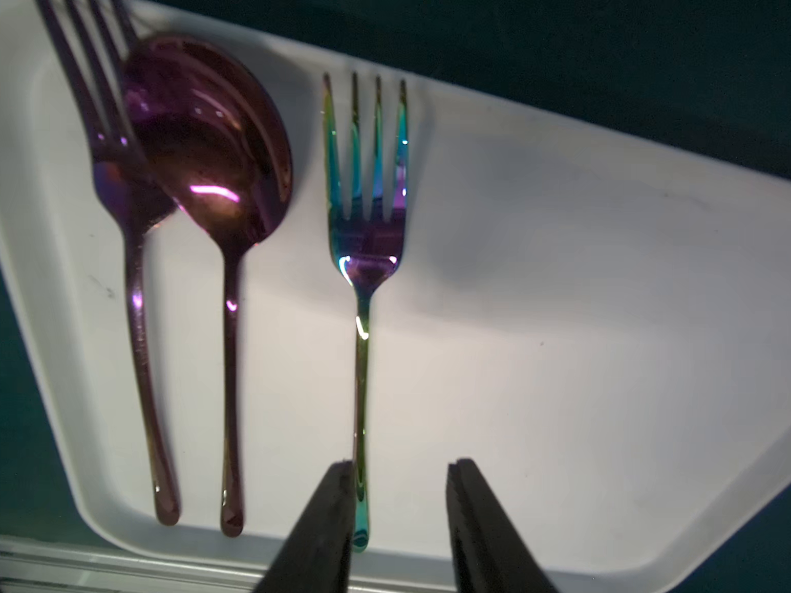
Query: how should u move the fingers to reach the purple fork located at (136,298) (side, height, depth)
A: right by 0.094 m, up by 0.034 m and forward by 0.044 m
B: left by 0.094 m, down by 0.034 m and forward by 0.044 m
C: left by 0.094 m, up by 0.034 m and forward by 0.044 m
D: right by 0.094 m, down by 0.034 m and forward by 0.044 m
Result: C
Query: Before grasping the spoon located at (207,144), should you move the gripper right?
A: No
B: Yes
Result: A
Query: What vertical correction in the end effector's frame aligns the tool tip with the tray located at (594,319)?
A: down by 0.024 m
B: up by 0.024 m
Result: B
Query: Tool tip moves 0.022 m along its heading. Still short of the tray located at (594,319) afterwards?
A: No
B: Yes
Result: B
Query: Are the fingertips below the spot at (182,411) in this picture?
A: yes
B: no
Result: A
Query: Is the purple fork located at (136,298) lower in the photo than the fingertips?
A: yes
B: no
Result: B
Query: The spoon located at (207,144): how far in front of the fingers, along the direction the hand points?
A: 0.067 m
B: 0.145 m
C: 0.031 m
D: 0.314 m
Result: C
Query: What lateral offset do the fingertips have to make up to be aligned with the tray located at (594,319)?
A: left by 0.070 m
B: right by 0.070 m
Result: B
